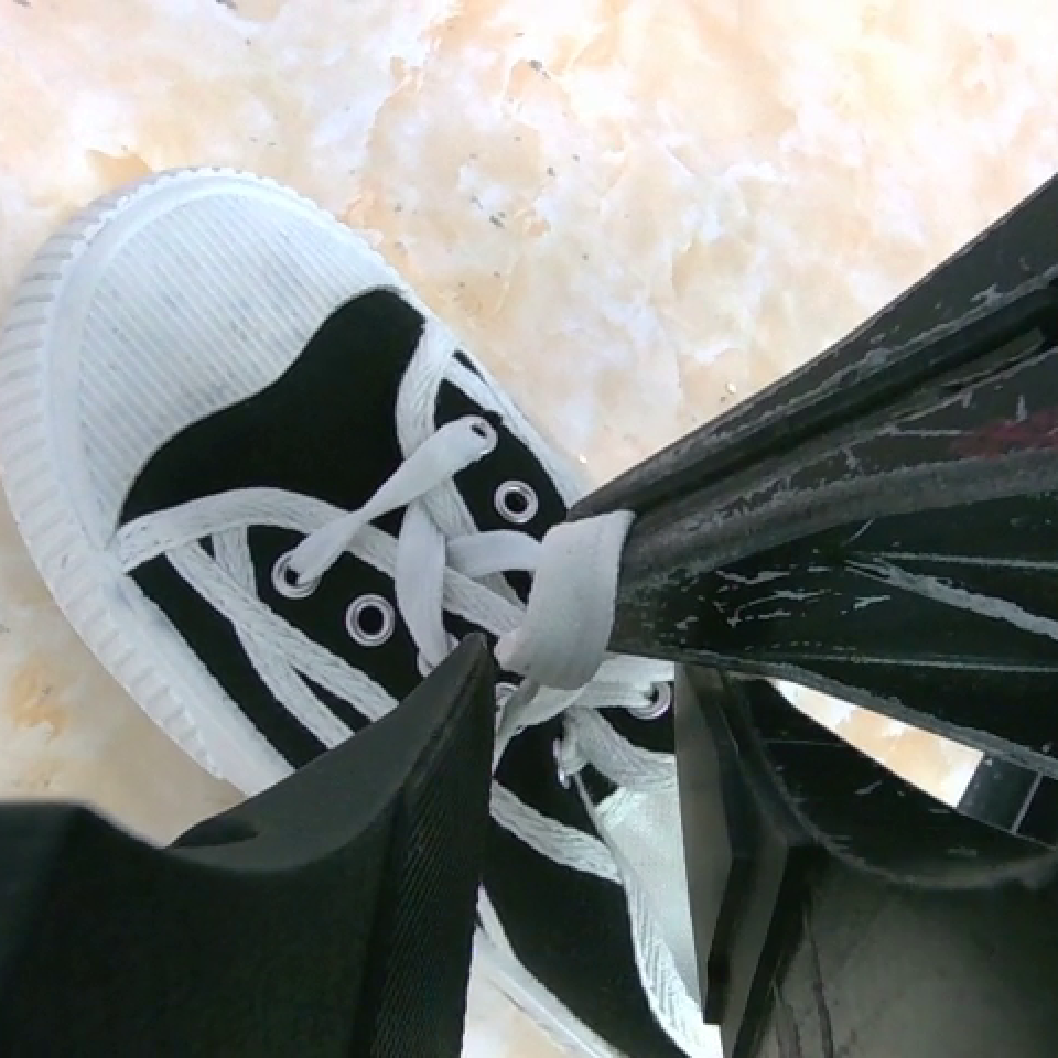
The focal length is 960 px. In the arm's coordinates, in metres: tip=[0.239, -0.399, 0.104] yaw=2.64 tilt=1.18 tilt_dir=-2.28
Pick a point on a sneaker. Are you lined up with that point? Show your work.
Sneaker: at (289, 486)
Going straight down, the gripper lands at: (595, 653)
Gap right in the image ~ -0.043 m
Gap up in the image ~ 0.032 m
Image right, in the arm's axes = (cos(yaw), sin(yaw)) = (cos(2.64), sin(2.64)) = (-0.877, 0.481)
Image up, in the arm's axes = (-sin(yaw), cos(yaw)) = (-0.481, -0.877)
Move = gap right * image right + gap up * image up = -0.043 * (-0.877, 0.481) + 0.032 * (-0.481, -0.877) = (0.022, -0.049) m
New position = tip + move = (0.239, -0.399) + (0.022, -0.049) = (0.261, -0.448) m
Distance to move = sqrt(0.022**2 + (-0.049)**2) = 0.054 m
Lined up (within 0.02 m)? 0.054 >= 0.02, so no
